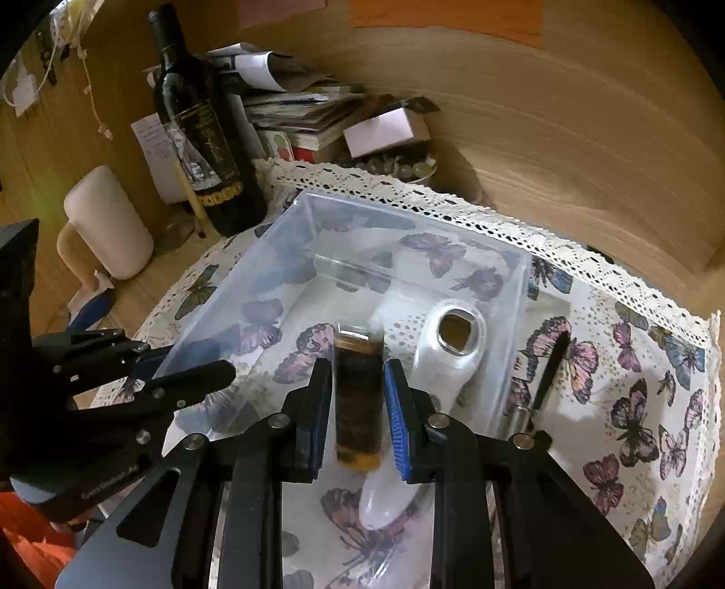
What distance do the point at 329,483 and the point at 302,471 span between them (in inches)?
4.10

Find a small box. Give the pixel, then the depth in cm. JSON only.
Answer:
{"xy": [385, 132], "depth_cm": 23.4}

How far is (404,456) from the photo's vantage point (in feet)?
0.228

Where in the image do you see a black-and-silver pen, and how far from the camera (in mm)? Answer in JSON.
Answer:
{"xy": [544, 376], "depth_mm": 167}

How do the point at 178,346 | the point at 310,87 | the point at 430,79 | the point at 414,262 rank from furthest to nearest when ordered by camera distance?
the point at 310,87, the point at 430,79, the point at 414,262, the point at 178,346

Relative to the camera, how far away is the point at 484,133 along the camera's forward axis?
243 mm

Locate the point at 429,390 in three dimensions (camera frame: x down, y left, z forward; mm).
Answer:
(52, -43, 152)

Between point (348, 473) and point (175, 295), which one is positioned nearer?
point (348, 473)

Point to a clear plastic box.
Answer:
(521, 281)

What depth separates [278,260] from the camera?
18.8cm

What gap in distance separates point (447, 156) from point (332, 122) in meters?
0.141

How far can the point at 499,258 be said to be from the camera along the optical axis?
5.97 inches

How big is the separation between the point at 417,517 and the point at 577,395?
0.146 m

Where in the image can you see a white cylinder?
(109, 222)

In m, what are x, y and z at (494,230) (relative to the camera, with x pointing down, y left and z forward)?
(-0.066, -0.132, 0.237)

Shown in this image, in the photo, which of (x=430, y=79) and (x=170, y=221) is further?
(x=170, y=221)

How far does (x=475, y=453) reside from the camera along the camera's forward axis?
0.061m

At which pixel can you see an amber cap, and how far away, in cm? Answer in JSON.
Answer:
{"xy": [358, 399], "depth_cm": 11.5}

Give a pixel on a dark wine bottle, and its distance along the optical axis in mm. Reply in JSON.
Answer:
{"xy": [200, 132], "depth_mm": 197}

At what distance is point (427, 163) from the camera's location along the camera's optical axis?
0.259m

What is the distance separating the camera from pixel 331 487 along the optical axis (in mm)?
143

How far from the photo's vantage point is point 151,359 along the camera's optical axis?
4.87 inches

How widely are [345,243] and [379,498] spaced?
178 mm
